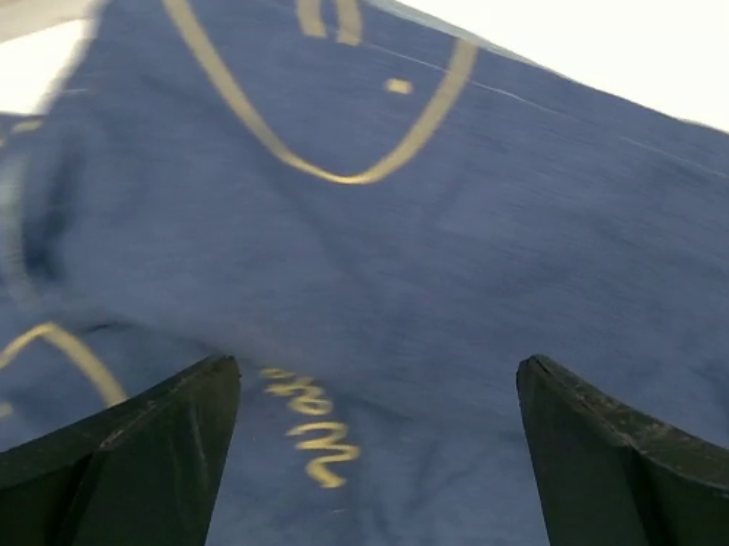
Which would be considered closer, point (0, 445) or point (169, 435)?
point (169, 435)

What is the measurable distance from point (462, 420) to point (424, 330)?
0.05 meters

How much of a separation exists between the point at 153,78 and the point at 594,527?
0.899ft

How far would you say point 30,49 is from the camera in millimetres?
332

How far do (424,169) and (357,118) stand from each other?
4.5 cm

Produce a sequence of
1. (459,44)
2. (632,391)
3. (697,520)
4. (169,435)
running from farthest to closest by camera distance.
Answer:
(459,44) > (632,391) > (169,435) > (697,520)

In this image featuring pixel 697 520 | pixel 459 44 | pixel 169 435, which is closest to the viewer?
pixel 697 520

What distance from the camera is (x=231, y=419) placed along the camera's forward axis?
14.6cm

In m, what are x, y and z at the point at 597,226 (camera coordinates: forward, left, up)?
(0.283, -0.117, 0.023)

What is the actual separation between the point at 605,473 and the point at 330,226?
0.22 meters

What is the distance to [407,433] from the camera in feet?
0.93

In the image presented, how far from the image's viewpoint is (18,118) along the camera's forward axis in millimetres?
327

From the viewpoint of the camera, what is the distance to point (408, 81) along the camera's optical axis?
302 millimetres

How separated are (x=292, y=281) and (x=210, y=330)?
45 millimetres

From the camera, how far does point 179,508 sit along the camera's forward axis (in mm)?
110

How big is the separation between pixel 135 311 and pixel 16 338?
91 mm

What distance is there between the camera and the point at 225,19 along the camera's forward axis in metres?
0.31

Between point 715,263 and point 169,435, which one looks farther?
point 715,263

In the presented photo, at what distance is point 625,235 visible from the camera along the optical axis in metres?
0.28

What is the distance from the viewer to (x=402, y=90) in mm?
302

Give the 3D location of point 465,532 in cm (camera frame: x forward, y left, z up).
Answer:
(27.8, -5.0, -12.9)

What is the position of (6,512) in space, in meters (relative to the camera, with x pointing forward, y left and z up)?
(0.064, 0.039, -0.026)
